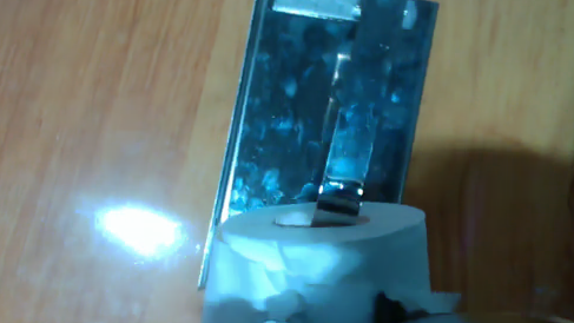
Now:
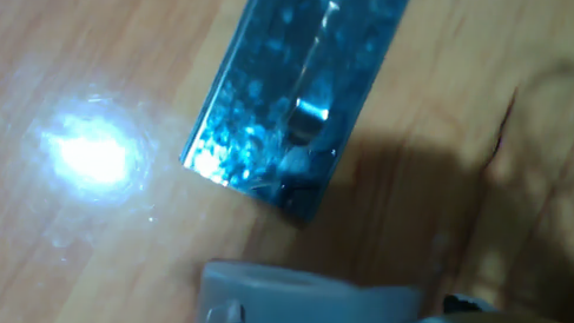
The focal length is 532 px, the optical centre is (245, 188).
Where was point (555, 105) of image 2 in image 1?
out of view
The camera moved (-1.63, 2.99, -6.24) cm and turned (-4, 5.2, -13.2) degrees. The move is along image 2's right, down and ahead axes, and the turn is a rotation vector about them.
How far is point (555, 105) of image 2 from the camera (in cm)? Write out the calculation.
Same point in image 1: out of view, so can't triangulate
Depth by eye: about 39.7 cm
